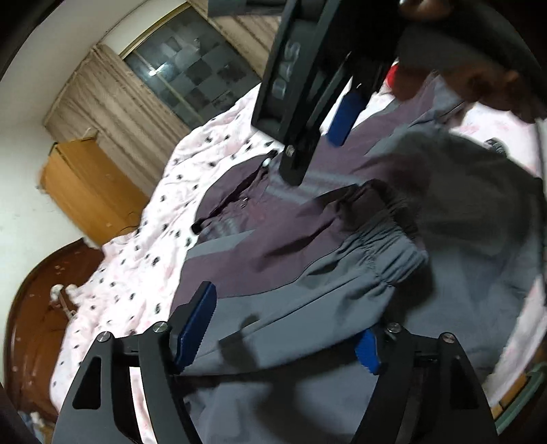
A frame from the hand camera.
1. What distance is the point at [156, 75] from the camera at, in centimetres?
147.8 centimetres.
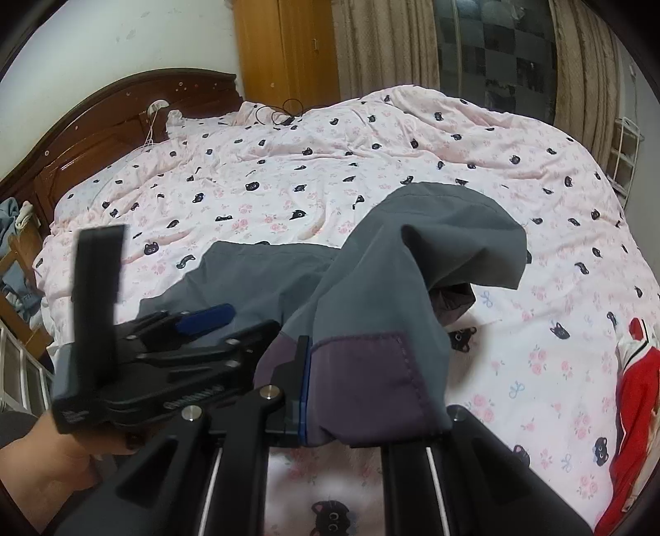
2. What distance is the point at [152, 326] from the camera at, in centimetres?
16.7 centimetres.
